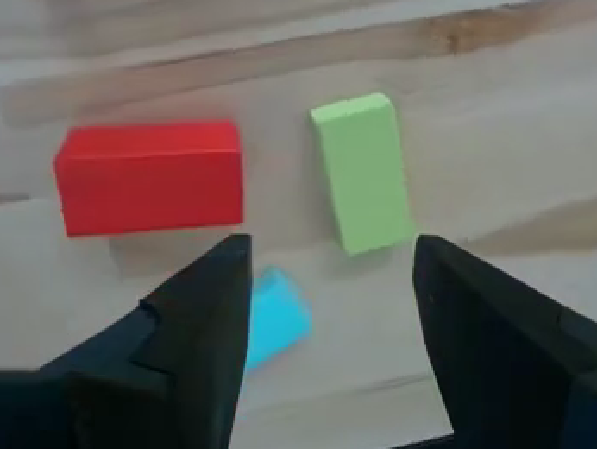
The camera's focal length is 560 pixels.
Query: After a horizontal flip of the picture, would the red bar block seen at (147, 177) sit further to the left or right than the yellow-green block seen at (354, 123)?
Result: right
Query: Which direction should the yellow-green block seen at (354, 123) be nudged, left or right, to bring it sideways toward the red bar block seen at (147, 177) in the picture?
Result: left
